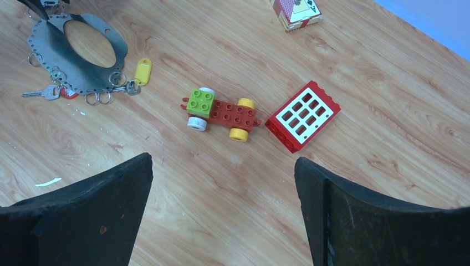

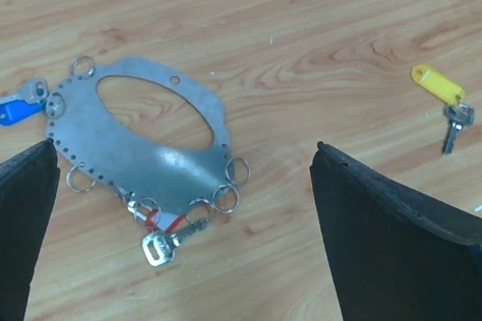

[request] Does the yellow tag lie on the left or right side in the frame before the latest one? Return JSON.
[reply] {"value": "left"}
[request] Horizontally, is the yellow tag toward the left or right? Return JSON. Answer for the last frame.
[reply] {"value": "right"}
